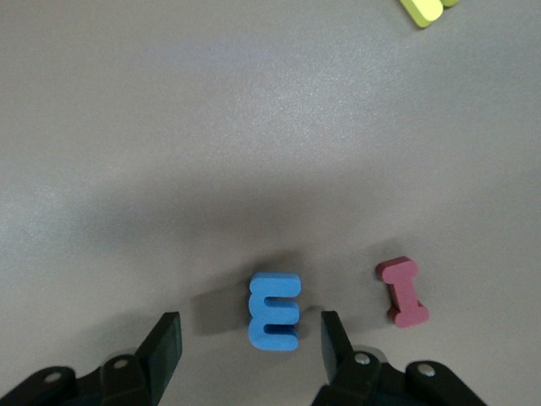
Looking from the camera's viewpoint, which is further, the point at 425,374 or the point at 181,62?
the point at 181,62

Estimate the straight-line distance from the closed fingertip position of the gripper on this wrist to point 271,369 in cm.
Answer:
2.6

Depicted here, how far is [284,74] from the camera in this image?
0.144m

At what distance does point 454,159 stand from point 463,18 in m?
0.061

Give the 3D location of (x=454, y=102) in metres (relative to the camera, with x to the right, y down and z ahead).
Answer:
(0.082, -0.046, 0.146)

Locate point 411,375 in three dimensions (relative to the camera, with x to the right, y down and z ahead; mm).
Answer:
(43, 53, 101)

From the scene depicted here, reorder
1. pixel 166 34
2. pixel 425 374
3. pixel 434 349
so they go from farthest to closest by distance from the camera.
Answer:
pixel 434 349, pixel 166 34, pixel 425 374

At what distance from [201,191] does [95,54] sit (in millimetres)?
76

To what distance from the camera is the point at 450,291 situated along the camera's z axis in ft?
0.520

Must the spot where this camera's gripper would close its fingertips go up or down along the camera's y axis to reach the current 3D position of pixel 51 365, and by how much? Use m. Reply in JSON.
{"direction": "down", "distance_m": 0.022}

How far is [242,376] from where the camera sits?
0.166 meters

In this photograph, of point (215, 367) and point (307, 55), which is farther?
point (215, 367)

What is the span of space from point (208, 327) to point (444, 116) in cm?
15.0

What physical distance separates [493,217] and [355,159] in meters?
0.072

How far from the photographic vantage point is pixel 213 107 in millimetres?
147

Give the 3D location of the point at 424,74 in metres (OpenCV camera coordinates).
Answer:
(0.068, -0.058, 0.144)

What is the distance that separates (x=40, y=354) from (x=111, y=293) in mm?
51

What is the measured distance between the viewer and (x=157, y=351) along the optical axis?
12.4 centimetres

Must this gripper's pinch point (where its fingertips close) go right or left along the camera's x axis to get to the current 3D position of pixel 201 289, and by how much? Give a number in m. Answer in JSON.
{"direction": "left", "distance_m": 0.023}

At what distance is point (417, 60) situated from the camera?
14.3 cm

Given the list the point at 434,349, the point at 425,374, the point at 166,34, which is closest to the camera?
the point at 425,374

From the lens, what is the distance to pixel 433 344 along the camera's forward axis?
163mm

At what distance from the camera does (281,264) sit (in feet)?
0.515

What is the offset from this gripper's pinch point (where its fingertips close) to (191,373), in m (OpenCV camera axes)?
(-0.030, 0.026, 0.001)

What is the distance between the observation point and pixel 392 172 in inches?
5.92
